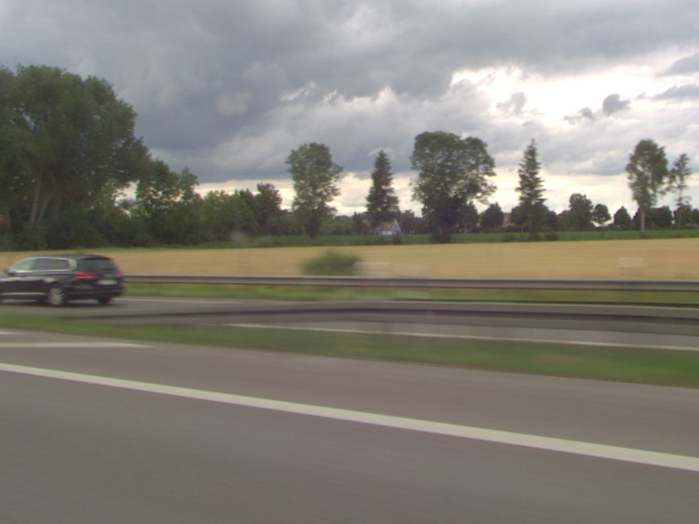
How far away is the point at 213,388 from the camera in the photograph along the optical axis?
26.7 feet

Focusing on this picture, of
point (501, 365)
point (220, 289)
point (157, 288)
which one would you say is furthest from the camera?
point (220, 289)

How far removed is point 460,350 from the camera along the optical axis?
32.8 feet

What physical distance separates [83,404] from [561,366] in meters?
5.34

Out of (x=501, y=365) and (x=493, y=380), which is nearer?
(x=493, y=380)

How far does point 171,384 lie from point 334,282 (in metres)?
14.1

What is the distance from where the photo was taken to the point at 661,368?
799 cm

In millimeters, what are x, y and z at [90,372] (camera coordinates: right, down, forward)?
(-3238, 1333, 9343)

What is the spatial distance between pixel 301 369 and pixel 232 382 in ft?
3.70

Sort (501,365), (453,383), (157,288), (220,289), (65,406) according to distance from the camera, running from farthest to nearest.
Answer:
(220,289), (157,288), (501,365), (453,383), (65,406)

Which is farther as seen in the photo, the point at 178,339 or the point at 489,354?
the point at 178,339

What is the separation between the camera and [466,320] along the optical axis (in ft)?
31.8

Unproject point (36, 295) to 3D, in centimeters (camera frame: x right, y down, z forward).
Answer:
(-888, 90, 2126)

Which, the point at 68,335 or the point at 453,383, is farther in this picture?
the point at 68,335

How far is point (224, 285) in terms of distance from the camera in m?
28.2

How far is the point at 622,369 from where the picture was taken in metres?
8.22

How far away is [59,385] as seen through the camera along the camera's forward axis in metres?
8.47

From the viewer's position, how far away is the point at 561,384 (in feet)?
25.8

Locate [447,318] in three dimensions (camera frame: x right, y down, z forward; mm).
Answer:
(1376, 754, 9848)

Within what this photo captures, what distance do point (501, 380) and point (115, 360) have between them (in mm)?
5441

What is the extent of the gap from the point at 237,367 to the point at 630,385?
487 centimetres

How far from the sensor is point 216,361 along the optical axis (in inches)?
393

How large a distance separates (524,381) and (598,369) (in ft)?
3.31
